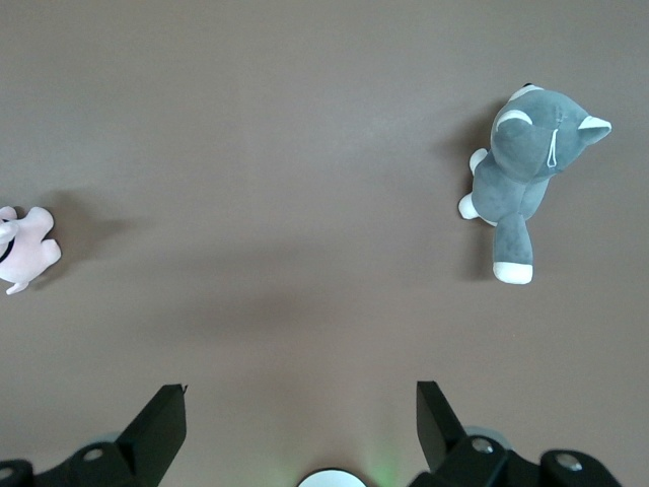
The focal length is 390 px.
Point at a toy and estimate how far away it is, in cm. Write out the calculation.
Position in the image: (27, 254)
Endpoints: (30, 210), (30, 281)
Size in pixels = 281 - 210 = 71 px
True size: about 11.2 cm
Distance = focal length * true size / size in pixels = 390 * 11.2 / 71 = 61.5 cm
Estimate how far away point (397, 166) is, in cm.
62.3
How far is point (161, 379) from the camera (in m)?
0.69
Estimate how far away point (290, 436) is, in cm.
70.6
